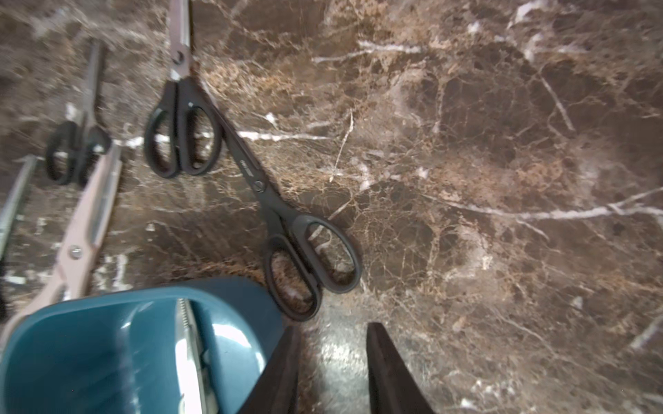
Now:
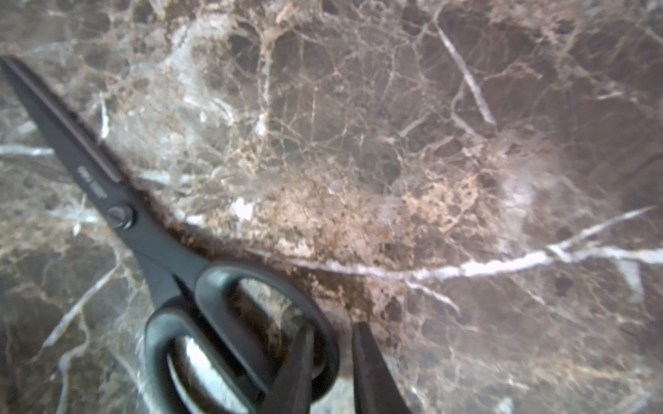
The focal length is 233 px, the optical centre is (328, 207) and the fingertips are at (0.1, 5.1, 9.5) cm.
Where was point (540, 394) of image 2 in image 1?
[601, 296]
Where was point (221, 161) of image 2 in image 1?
[412, 146]
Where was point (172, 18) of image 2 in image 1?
[391, 71]
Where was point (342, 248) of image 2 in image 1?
[478, 198]
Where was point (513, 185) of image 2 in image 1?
[586, 166]
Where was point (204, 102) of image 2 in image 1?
[405, 114]
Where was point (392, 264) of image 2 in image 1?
[508, 209]
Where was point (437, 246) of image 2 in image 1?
[536, 199]
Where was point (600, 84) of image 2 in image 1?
[644, 109]
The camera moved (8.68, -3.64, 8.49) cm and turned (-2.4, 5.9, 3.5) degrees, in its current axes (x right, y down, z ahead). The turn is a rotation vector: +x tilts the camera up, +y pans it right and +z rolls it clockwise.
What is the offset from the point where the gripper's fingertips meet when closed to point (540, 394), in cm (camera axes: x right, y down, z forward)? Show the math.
Match in image 1: (601, 296)
Lens distortion: small
Without the rotation = (601, 296) rotated by (2.4, -5.9, -3.5) degrees = (551, 262)
Disparity in y = 262 - 394 = -132 px
Pixels from centre = 262 - 207 = 55 px
Depth = (focal length * move down - pixels from centre * move ahead) / disparity = (233 * (-3.64) - 55 * 8.49) / (-132) = (-848.12 - 466.95) / (-132) = -1315.07 / (-132) = 10.0 cm
Right of the camera ~ 9.1 cm
Down from the camera ~ 7.5 cm
Offset = (right, down, depth) - fingertips = (9.1, 7.5, 10.0) - (0.1, 5.1, 9.5) = (9.0, 2.4, 0.5) cm
Between the fingers? no
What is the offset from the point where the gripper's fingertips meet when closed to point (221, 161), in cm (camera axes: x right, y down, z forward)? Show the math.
Match in image 1: (412, 146)
Lens distortion: small
Without the rotation = (412, 146) rotated by (2.4, -5.9, -3.5) degrees = (383, 133)
Disparity in x = 383 - 221 = 162 px
Pixels from centre = 383 - 328 = 55 px
Depth = (focal length * move right - pixels from centre * move ahead) / disparity = (233 * 8.68 - 55 * 8.49) / 162 = (2022.44 - 466.95) / 162 = 1555.49 / 162 = 9.6 cm
Right of the camera ~ -4.4 cm
Down from the camera ~ -1.7 cm
Offset = (right, down, depth) - fingertips = (-4.4, -1.7, 9.6) - (0.1, 5.1, 9.5) = (-4.5, -6.8, 0.1) cm
Between the fingers? no
